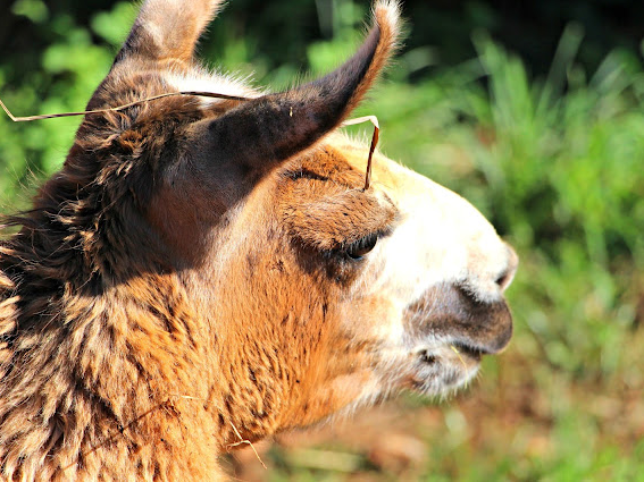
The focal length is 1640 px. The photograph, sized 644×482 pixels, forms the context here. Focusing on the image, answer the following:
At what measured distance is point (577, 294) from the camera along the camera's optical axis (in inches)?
415

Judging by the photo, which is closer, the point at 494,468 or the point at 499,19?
the point at 494,468

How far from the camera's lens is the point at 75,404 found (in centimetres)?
427

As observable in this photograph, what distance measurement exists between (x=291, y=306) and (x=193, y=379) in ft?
1.51

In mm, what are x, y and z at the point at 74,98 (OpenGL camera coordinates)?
(-1499, 867, -9955)

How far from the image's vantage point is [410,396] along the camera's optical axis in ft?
31.5

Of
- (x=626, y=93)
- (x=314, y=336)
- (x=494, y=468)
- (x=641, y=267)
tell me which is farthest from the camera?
(x=626, y=93)

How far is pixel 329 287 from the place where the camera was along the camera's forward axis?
495 cm

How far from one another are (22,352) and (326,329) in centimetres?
110

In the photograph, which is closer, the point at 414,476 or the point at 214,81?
the point at 214,81

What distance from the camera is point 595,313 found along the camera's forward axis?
34.2 ft

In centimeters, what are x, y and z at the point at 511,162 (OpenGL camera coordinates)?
(134, 55, -1158)

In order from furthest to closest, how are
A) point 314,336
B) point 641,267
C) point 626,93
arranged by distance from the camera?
point 626,93 > point 641,267 > point 314,336

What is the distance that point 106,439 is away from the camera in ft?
14.1

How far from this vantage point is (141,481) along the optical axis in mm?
4343

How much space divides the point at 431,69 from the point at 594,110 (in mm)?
1657

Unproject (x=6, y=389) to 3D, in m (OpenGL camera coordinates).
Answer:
(-0.82, -0.39, -4.28)

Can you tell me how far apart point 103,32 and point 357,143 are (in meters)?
5.16

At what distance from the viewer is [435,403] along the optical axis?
32.0 ft

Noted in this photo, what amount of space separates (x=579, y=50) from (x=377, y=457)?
631 cm

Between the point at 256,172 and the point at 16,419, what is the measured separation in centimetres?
88

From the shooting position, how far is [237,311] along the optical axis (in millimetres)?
4709
